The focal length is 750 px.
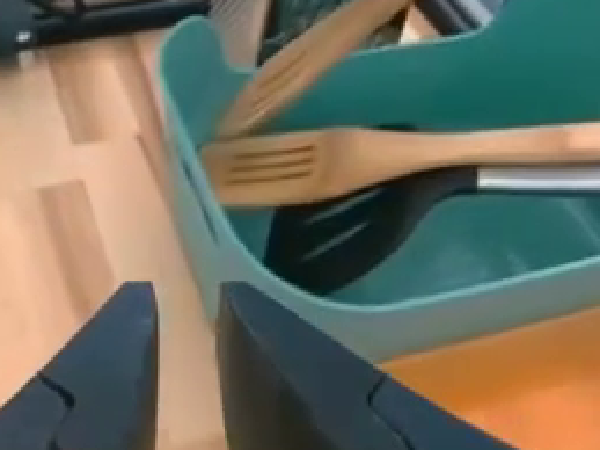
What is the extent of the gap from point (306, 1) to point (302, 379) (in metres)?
0.372

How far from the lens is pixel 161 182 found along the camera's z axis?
0.457 meters

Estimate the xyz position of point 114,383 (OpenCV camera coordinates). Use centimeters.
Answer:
(-1.8, 1.5, 7.1)

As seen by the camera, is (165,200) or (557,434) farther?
(165,200)

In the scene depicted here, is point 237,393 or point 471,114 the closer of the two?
point 237,393

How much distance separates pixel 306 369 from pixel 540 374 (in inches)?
14.06

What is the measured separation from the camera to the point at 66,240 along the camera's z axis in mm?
417

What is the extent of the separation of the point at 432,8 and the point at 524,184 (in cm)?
26.7

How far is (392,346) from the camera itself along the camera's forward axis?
322 millimetres

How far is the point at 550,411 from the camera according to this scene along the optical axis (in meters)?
0.414

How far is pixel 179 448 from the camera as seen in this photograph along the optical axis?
36.0cm

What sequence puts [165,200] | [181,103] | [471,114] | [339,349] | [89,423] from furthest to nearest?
[471,114] > [165,200] > [181,103] > [339,349] > [89,423]

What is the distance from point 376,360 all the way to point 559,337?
0.098 m

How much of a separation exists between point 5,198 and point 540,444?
1.024 feet

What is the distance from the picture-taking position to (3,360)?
14.39 inches

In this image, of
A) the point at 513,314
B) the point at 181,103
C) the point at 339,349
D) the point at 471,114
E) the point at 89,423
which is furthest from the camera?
the point at 471,114

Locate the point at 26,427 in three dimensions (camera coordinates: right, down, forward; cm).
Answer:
(-2.3, 1.7, 6.1)

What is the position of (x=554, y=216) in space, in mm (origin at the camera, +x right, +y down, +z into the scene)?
(146, -6, 493)

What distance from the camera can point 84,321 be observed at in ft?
1.277

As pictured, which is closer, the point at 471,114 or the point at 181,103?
the point at 181,103

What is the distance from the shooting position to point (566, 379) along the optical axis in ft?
1.391

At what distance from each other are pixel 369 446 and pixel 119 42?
506mm

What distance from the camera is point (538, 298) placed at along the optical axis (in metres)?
0.333
